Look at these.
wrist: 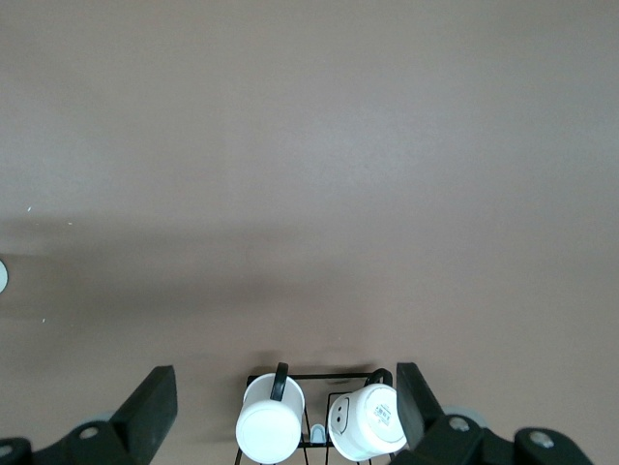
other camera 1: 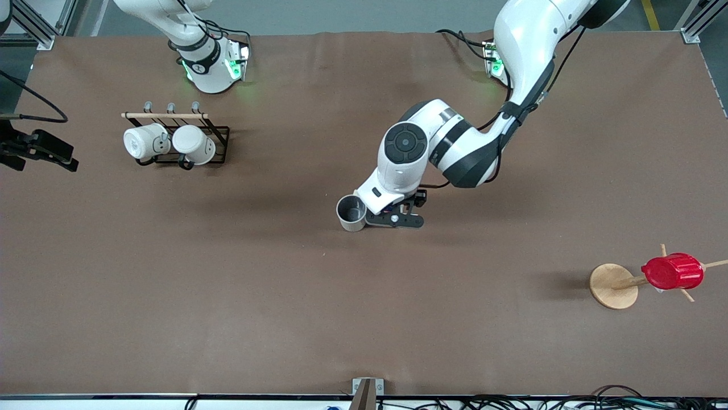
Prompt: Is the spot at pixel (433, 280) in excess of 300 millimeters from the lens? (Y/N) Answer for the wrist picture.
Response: Y

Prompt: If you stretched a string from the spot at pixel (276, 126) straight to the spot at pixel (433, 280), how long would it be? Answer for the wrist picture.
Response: 355 millimeters

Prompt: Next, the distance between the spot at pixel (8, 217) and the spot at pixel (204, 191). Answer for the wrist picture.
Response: 317 millimeters

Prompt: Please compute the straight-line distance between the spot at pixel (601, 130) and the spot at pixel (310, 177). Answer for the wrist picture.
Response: 466 millimeters

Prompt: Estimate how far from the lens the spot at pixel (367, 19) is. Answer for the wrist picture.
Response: 559 millimeters

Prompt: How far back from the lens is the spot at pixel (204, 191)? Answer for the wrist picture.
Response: 591 millimeters

